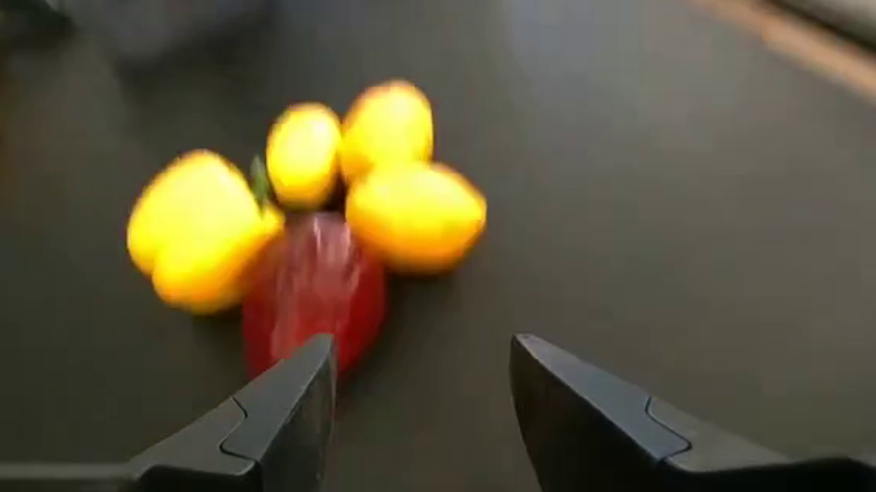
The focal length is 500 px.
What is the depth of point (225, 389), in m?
0.299
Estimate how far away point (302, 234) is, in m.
0.270
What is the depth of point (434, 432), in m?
0.268
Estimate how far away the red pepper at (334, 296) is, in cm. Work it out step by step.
Actual size: about 7.2 cm
Edges: (246, 296), (384, 296)
Size in the image = 384 - 246 = 138 px
Distance from the camera = focal length * actual size / size in the image = 500 * 7.2 / 138 = 26.1 cm
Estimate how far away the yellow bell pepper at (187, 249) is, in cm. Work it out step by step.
Actual size: about 7.7 cm
Edges: (153, 283), (249, 188)
Size in the image = sqrt((249 - 153)^2 + (283 - 188)^2) = 135 px
Distance from the camera = focal length * actual size / size in the image = 500 * 7.7 / 135 = 28.5 cm
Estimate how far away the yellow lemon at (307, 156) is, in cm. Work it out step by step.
Actual size: about 4.6 cm
Edges: (266, 156), (336, 156)
Size in the image = 336 - 266 = 70 px
Distance from the camera = focal length * actual size / size in the image = 500 * 4.6 / 70 = 32.9 cm
